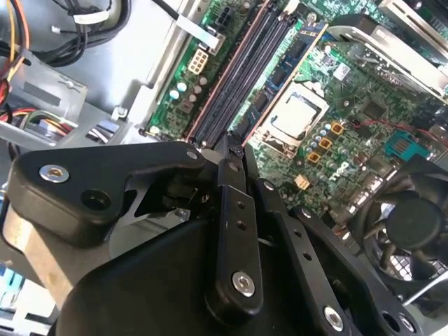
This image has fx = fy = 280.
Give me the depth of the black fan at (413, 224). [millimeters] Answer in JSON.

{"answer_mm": 218}

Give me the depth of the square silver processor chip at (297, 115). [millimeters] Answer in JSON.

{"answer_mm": 267}

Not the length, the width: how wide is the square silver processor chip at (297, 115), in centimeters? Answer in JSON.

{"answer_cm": 3.5}

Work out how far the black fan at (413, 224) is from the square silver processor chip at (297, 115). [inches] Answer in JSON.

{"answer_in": 5.2}

